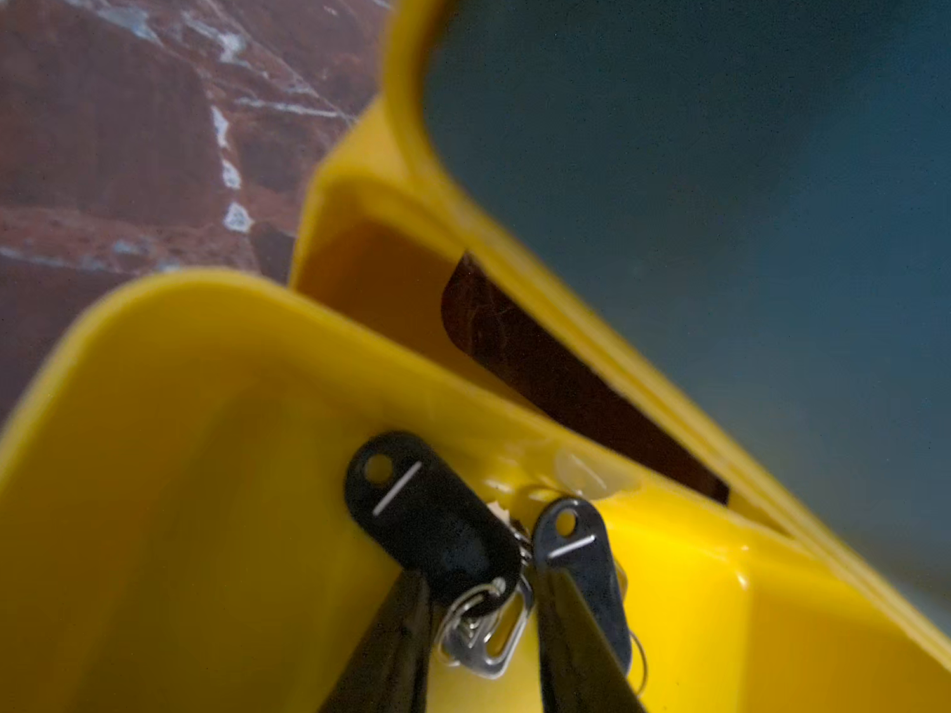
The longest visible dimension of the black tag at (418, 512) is 5.0 centimeters.
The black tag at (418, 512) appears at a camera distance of 10.1 centimeters.
